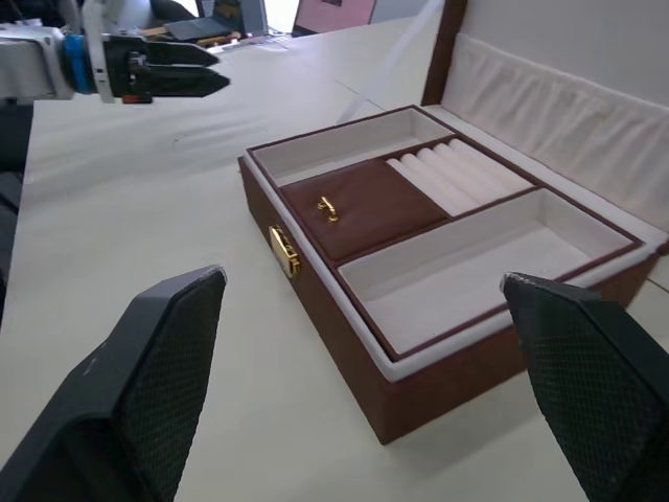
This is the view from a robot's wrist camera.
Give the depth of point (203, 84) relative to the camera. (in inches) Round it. 15 in
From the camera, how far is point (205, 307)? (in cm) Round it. 9 cm
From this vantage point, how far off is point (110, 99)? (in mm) 385 mm
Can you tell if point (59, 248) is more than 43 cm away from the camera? no
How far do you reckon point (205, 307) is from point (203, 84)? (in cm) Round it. 37 cm
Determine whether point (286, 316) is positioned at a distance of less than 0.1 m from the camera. no
